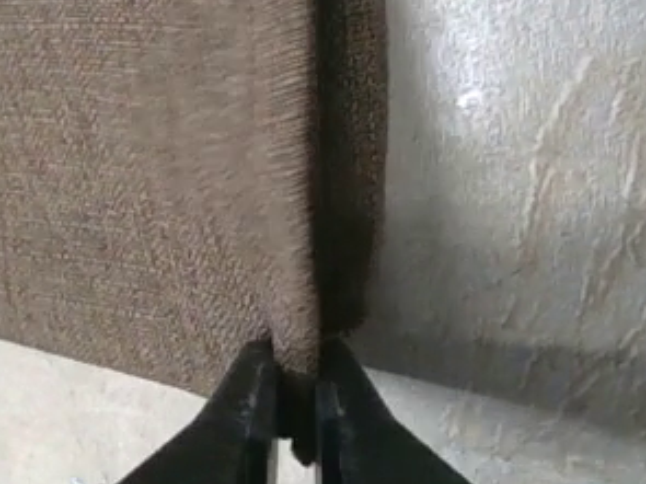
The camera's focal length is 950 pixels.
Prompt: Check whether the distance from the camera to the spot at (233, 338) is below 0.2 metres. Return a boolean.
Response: true

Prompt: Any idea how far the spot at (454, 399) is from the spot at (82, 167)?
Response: 0.073 metres

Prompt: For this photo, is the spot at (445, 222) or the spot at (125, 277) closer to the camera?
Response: the spot at (445, 222)

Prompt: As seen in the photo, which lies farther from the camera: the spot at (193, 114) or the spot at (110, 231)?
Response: the spot at (110, 231)

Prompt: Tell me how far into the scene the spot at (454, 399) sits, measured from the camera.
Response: 0.147 metres

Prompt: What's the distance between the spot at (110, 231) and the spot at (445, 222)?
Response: 0.065 metres

